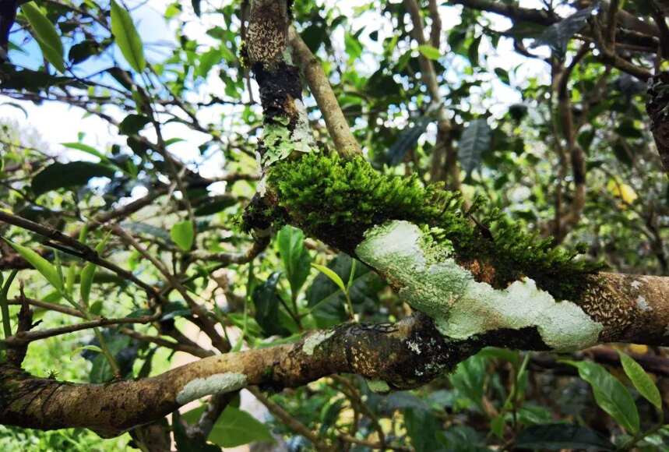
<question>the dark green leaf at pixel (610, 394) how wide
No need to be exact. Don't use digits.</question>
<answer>three centimetres</answer>
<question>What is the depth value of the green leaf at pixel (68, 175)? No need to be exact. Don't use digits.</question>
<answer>sixty-three centimetres</answer>
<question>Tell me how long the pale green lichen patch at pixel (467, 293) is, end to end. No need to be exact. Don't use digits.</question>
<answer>fifteen centimetres</answer>
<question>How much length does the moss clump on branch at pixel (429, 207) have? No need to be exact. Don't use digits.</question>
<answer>twenty centimetres</answer>
